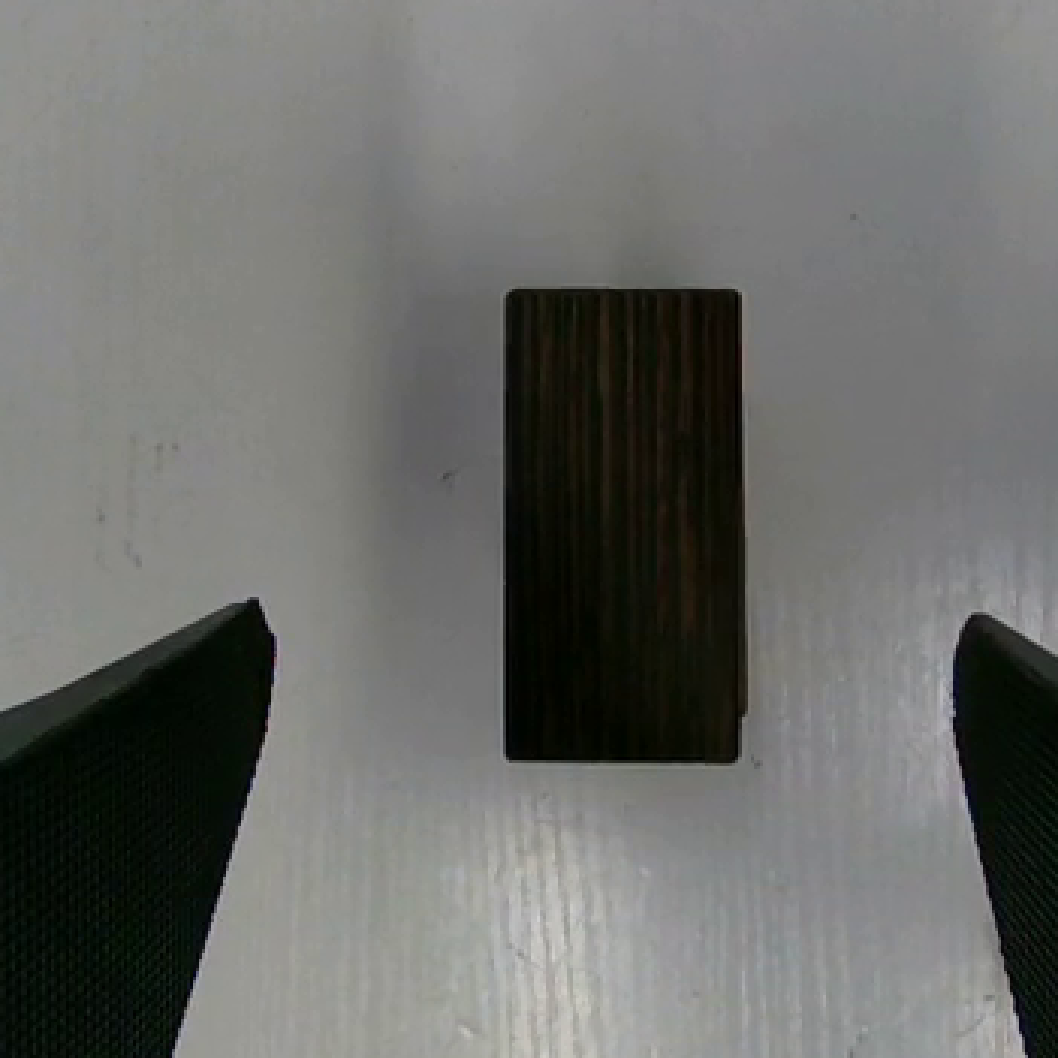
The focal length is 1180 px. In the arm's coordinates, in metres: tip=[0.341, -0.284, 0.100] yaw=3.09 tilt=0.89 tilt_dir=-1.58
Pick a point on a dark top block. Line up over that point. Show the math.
Dark top block: pixel (625, 522)
Going straight down, the gripper lands at: (606, 636)
Gap right in the image ≈ 0.002 m
Gap up in the image ≈ 0.014 m
Image right, in the arm's axes = (cos(yaw), sin(yaw)) = (cos(3.09), sin(3.09)) = (-0.999, 0.052)
Image up, in the arm's axes = (-sin(yaw), cos(yaw)) = (-0.052, -0.999)
Move = gap right · image right + gap up · image up = 0.002 · (-0.999, 0.052) + 0.014 · (-0.052, -0.999) = (-0.003, -0.014) m
Target = tip + move = (0.341, -0.284) + (-0.003, -0.014) = (0.338, -0.298) m
Distance to move = √((-0.003)² + (-0.014)²) = 0.014 m
Lined up before moving (within 0.02 m)? 0.014 < 0.02, so yes
